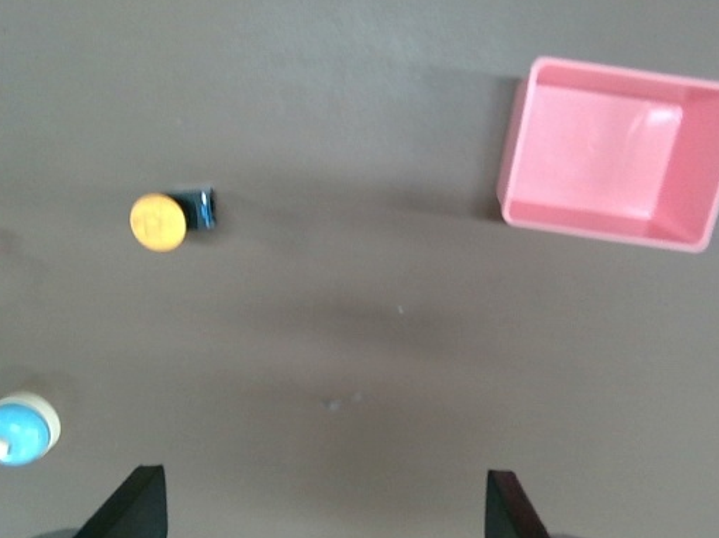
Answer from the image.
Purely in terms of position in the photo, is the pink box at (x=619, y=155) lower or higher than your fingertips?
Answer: higher
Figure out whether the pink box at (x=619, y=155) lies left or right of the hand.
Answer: right
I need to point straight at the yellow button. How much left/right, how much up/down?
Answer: 132 millimetres to the left and 77 millimetres up
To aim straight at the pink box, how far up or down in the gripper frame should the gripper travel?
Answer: 131 millimetres up
